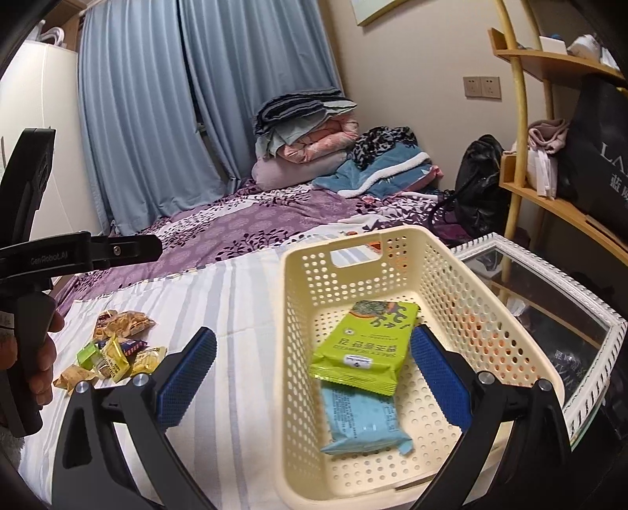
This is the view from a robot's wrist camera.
Q1. Tell me the distance from the viewpoint to pixel (482, 345). Measure in cm. Roughly is fine.
A1. 18cm

Q2. What is the distance between pixel (328, 430) and the blue snack pack near (362, 419), measured point to point? Measure in cm. Roughly is fine.
A2. 5cm

Q3. Where along the depth axis is pixel (395, 84), counting from the camera? Measure in cm. Roughly is fine.
A3. 96cm

Q4. If you measured straight from pixel (491, 302) to pixel (395, 84) with a ruler, what would you get? Measure in cm. Roughly is fine.
A4. 126cm

Q5. Checking: how far is the blue snack pack near (362, 419) from my camera right now? Measure in cm. Roughly is fine.
A5. 17cm

Q6. Camera-to-pixel (328, 430) range? Measure in cm. Roughly is fine.
A6. 19cm

Q7. i need the depth for pixel (491, 302)
Measure in cm. Roughly is fine.
A7. 17cm

Q8. Estimate depth: pixel (445, 108). Measure in cm. Roughly is fine.
A8. 75cm

